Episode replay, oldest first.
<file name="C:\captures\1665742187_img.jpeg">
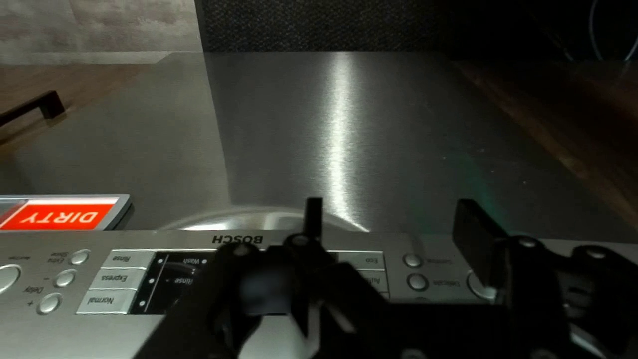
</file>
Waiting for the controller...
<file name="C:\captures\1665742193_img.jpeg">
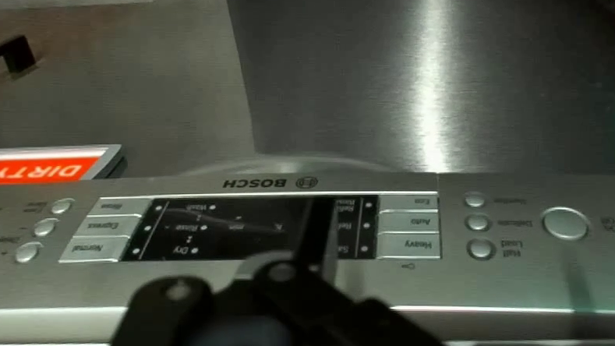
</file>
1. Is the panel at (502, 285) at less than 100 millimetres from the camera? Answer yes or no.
No.
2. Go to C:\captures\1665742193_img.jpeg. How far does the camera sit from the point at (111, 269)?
That's 278 millimetres.
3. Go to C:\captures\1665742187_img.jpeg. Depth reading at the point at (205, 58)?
786 millimetres, roughly.
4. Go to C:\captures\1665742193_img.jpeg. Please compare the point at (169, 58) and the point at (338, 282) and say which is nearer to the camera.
The nearer one is the point at (338, 282).
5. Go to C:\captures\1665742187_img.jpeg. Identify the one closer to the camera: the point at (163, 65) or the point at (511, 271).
The point at (511, 271), by the look of it.
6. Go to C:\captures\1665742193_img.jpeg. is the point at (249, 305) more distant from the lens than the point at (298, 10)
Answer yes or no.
No.
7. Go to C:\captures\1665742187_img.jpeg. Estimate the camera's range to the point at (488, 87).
I'd say 619 millimetres.
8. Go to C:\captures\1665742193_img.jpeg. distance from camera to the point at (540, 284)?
The depth is 233 millimetres.
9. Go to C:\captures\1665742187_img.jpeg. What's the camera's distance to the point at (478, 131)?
Roughly 441 millimetres from the viewpoint.
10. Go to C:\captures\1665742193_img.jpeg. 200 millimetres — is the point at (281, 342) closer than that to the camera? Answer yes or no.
Yes.
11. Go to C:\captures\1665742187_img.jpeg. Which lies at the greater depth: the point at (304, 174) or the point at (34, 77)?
I'd go with the point at (34, 77).
